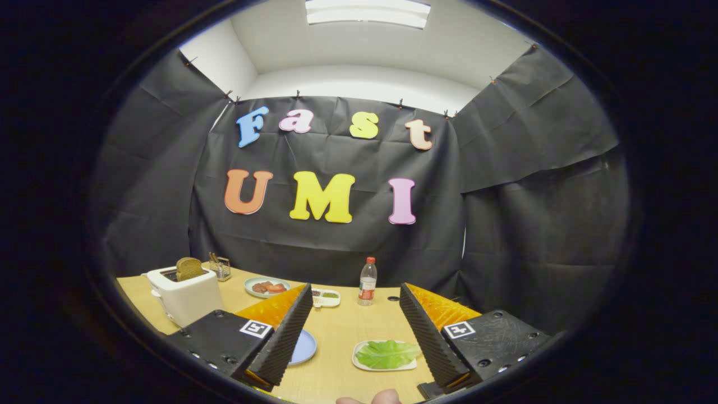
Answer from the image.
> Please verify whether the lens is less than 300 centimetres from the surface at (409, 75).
Yes
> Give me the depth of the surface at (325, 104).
About 107.5 centimetres
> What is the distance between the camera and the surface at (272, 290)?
About 58.5 centimetres
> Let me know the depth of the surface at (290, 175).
About 98.5 centimetres
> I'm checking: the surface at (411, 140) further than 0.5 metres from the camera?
Yes
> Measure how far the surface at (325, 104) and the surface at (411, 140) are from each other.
About 67.9 centimetres
